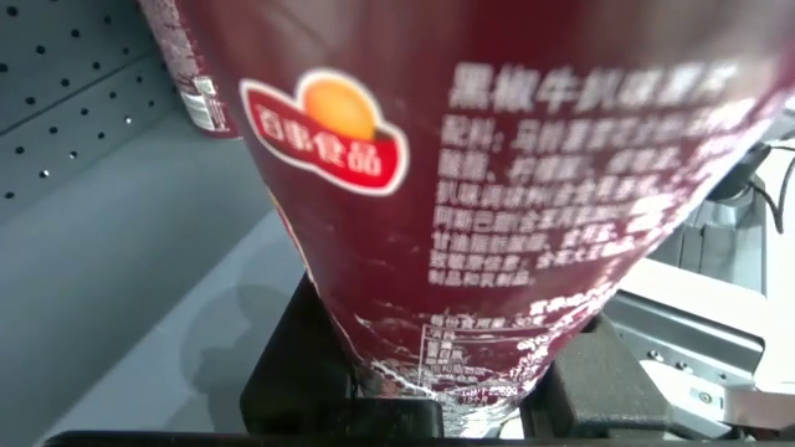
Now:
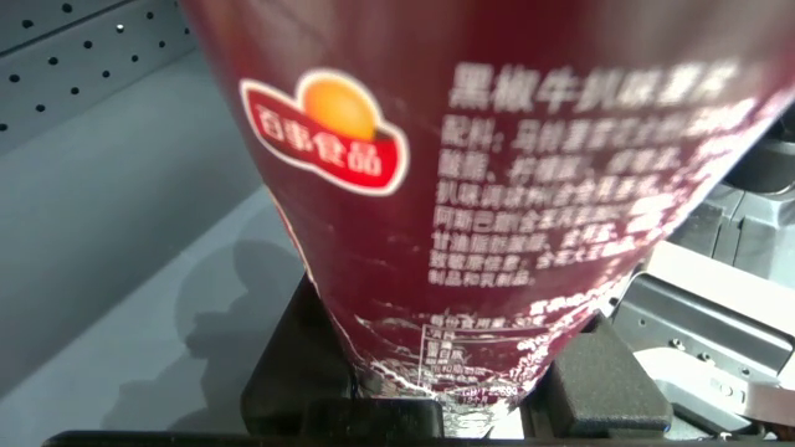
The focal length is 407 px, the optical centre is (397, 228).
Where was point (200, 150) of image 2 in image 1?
[193, 203]
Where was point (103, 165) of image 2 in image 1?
[102, 224]
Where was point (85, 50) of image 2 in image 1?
[81, 117]
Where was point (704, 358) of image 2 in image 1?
[682, 366]
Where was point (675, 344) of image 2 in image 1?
[653, 356]
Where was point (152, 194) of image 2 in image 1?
[149, 248]
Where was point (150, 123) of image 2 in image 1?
[145, 180]
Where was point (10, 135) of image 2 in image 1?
[14, 201]
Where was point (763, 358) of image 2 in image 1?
[738, 361]
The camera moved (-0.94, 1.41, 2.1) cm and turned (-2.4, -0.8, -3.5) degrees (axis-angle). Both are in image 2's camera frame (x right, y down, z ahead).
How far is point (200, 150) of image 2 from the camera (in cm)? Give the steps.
In image 1: (193, 203)
Lens distortion: small
Without the rotation = (193, 203) rotated by (2.4, 0.8, 3.5) degrees = (202, 174)
Disparity in y = 174 - 150 = 24 px
Pixels from centre = 174 - 228 = -54 px
Depth = (focal length × move down - pixels from centre × move ahead) / disparity = (407 × 1.41 - (-54) × 2.1) / 24 = (573.87 - (-113.4)) / 24 = 687.27 / 24 = 28.6 cm
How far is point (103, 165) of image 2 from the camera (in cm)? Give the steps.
In image 1: (102, 224)
Lens distortion: small
Without the rotation = (102, 224) rotated by (2.4, 0.8, 3.5) degrees = (111, 189)
Disparity in y = 189 - 165 = 24 px
Pixels from centre = 189 - 228 = -39 px
Depth = (focal length × move down - pixels from centre × move ahead) / disparity = (407 × 1.41 - (-39) × 2.1) / 24 = (573.87 - (-81.9)) / 24 = 655.77 / 24 = 27.3 cm
